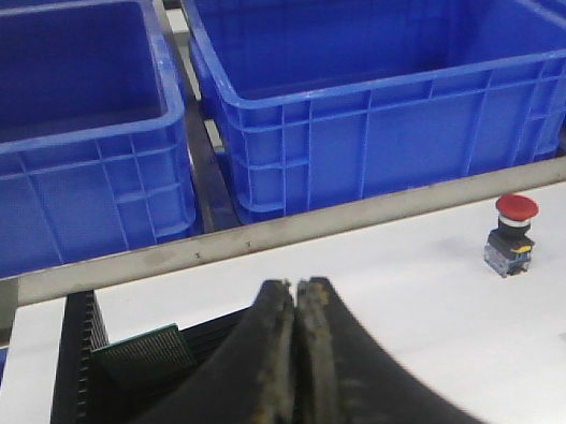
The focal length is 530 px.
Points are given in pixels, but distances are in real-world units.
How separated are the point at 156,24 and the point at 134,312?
0.343 m

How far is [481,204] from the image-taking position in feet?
2.129

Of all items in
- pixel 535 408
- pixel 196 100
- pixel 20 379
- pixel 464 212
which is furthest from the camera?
pixel 196 100

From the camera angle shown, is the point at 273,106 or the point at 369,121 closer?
the point at 273,106

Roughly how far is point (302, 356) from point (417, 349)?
0.390m

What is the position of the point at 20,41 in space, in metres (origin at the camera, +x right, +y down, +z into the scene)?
(-0.342, -0.223, 0.693)

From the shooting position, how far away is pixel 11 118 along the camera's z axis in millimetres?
748

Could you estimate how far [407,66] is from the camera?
0.867m

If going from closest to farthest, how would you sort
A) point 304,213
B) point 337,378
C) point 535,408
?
point 337,378
point 535,408
point 304,213

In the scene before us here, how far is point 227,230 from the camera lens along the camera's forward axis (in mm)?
575

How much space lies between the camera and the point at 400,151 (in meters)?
0.589

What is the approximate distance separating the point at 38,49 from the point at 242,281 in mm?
429

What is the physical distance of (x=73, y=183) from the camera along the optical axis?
1.608ft

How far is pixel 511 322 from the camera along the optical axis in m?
0.487

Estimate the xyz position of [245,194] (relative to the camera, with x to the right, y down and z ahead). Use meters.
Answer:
(-0.042, -0.019, 0.586)

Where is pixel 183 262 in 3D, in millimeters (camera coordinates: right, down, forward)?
(-109, 55, 580)

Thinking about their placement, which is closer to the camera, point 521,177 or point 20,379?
point 20,379

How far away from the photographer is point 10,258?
0.528 m

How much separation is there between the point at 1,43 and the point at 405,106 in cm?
52.4

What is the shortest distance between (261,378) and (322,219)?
1.729ft

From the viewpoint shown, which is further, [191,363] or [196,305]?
[196,305]

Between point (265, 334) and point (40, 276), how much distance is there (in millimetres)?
506

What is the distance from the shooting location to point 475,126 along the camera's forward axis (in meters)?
0.593
